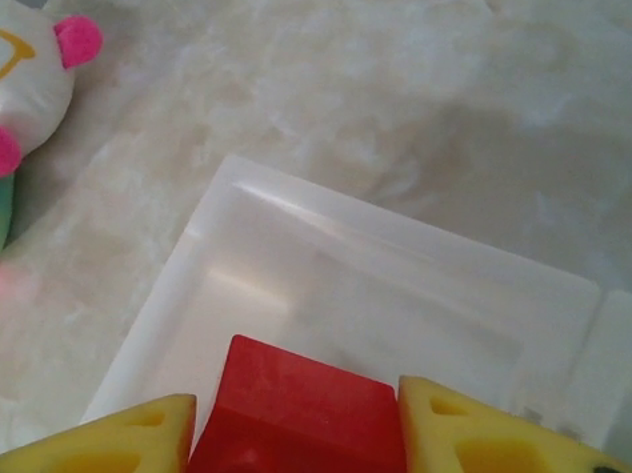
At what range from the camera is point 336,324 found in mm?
227

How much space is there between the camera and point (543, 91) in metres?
0.228

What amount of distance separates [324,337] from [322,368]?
0.454ft

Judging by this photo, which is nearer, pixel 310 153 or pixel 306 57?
pixel 310 153

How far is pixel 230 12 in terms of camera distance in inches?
12.81

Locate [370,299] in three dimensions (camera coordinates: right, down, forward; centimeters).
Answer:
(2.2, 2.6, 22.5)

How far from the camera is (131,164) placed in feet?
1.034

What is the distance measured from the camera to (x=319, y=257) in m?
0.237

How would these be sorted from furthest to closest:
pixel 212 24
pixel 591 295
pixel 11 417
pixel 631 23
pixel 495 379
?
pixel 212 24 → pixel 11 417 → pixel 631 23 → pixel 495 379 → pixel 591 295

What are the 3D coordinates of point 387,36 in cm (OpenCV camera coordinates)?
(3.7, -10.3, 27.0)

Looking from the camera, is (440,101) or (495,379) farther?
(440,101)

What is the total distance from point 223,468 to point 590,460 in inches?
1.95

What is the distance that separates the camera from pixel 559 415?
11.8 centimetres

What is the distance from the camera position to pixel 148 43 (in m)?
0.349

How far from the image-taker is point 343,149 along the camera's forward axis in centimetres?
25.8

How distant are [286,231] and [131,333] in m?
0.065

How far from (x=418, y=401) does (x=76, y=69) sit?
379 millimetres
